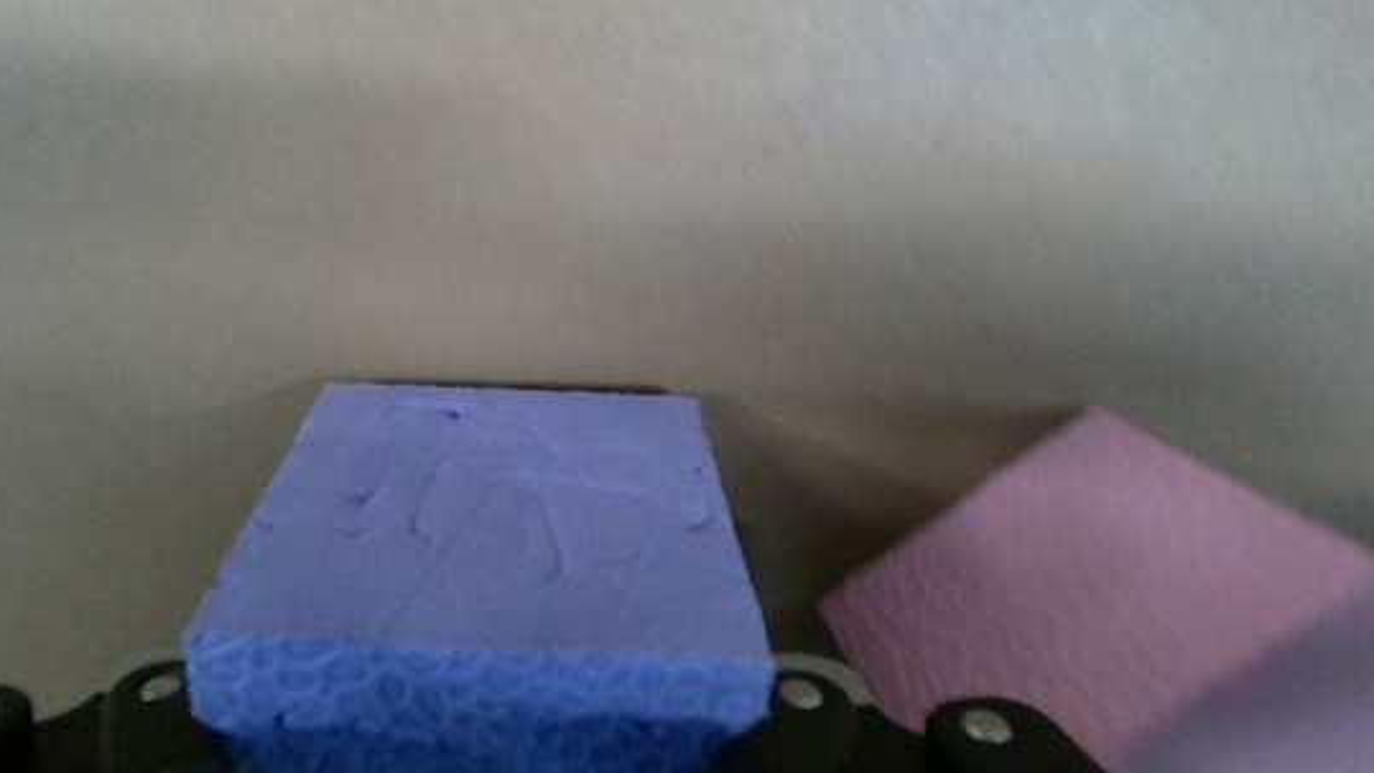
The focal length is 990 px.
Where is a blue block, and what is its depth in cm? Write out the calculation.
Location: (475, 636)
Edges: (192, 619), (760, 619)
Size in pixels = 760 - 192 = 568 px
Physical size ≈ 5.7 cm
Depth = focal length × physical size / size in pixels = 990 × 5.7 / 568 = 9.9 cm
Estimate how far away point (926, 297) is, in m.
0.162
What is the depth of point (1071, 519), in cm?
15.0
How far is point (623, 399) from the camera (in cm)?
15.3
